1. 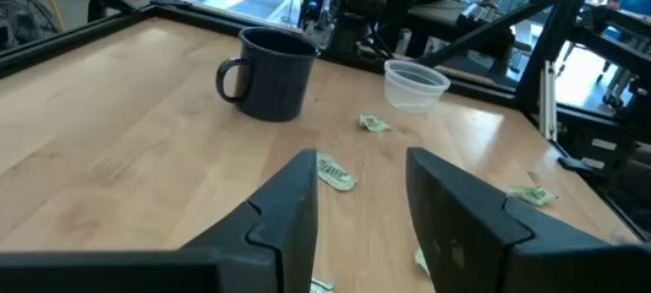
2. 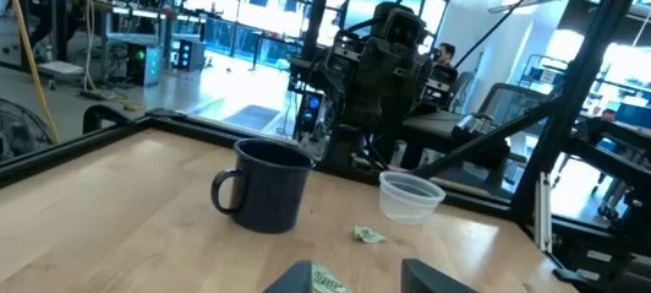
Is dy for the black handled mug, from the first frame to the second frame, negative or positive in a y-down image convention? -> Positive
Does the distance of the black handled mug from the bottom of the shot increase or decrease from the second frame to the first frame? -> Increase
